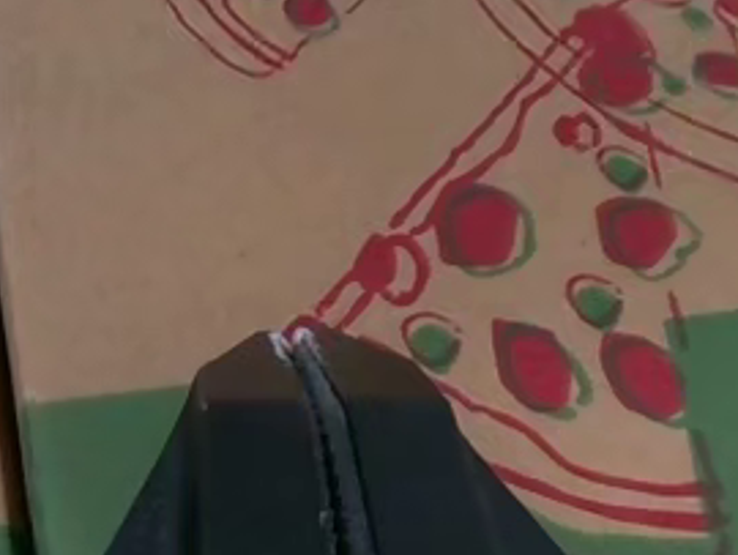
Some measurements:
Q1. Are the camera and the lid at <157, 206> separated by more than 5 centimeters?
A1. yes

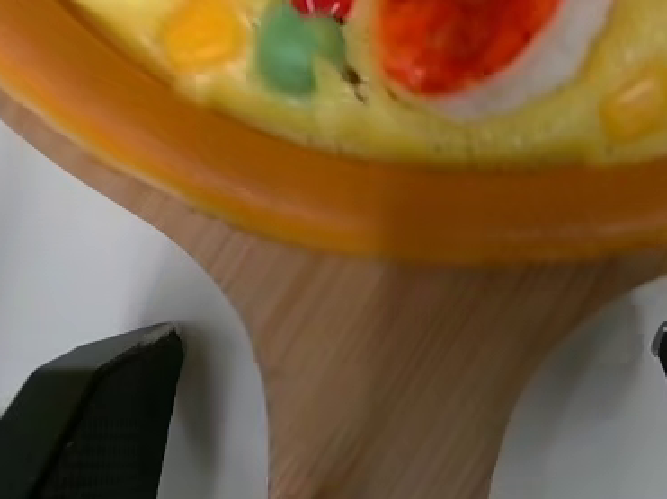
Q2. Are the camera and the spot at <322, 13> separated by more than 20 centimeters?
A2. no

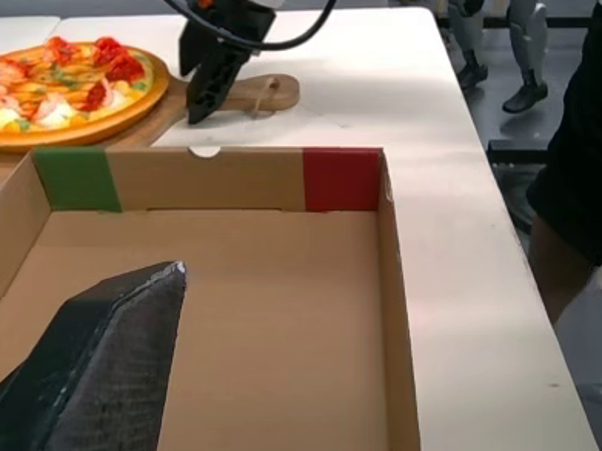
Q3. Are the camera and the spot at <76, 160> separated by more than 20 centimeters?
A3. yes

